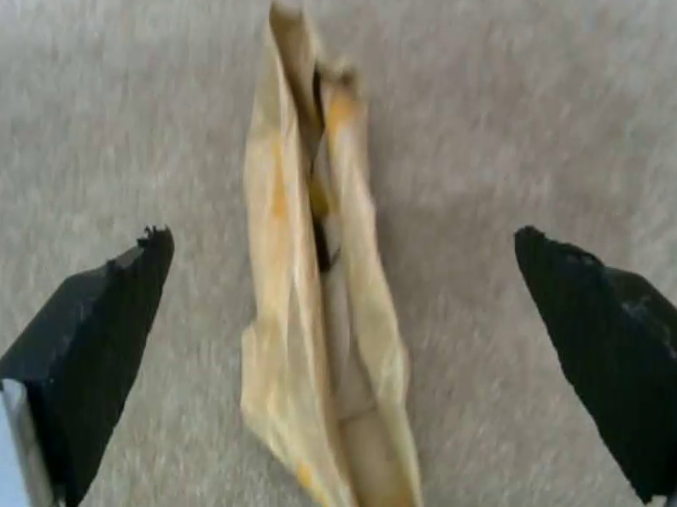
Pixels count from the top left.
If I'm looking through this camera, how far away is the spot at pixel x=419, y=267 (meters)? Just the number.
0.232
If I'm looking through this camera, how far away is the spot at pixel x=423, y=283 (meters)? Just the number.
0.229
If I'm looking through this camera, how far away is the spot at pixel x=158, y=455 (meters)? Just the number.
0.197
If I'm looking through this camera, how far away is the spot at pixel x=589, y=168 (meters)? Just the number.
0.252
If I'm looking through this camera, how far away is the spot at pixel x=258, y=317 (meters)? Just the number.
0.203
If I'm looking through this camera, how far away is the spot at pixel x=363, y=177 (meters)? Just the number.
0.192
